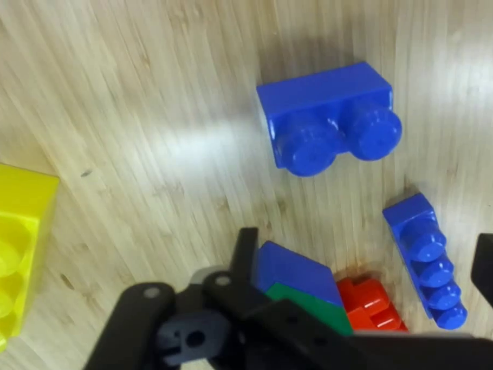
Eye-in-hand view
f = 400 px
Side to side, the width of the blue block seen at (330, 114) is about 5.8 cm.
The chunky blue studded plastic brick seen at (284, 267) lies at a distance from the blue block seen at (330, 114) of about 12.7 cm.
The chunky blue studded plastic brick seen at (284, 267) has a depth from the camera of 27.2 cm.
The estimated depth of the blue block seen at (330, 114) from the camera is 18.1 cm.
